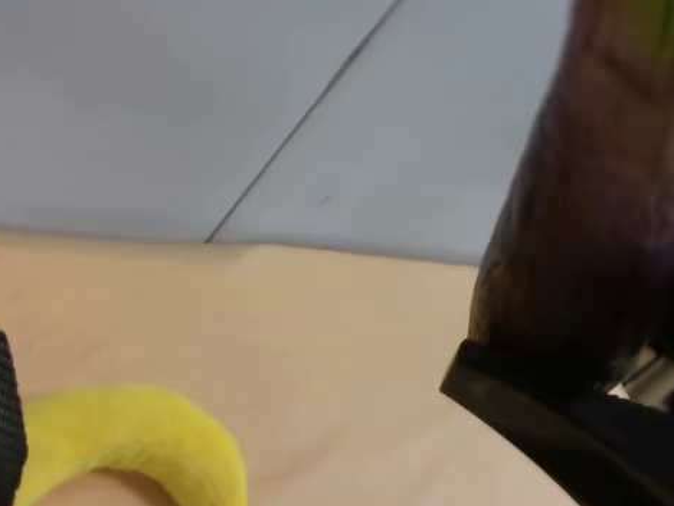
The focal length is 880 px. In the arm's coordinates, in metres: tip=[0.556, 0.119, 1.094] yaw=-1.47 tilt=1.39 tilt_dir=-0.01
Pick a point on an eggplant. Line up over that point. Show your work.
Eggplant: pixel (609, 159)
Going straight down, the gripper lands: below the image
Gap right in the image ≈ 0.037 m
Gap up in the image ≈ 0.051 m
Image right, in the arm's axes = (cos(yaw), sin(yaw)) = (cos(-1.47), sin(-1.47)) = (0.101, -0.995)
Image up, in the arm's axes = (-sin(yaw), cos(yaw)) = (0.995, 0.101)
Move = gap right × image right + gap up × image up = 0.037 × (0.101, -0.995) + 0.051 × (0.995, 0.101) = (0.054, -0.032) m
New position = tip + move = (0.556, 0.119) + (0.054, -0.032) = (0.610, 0.087) m
Distance to move = √(0.054² + (-0.032)²) = 0.063 m
Already lined up (within 0.02 m)? 0.063 ≥ 0.02, so no
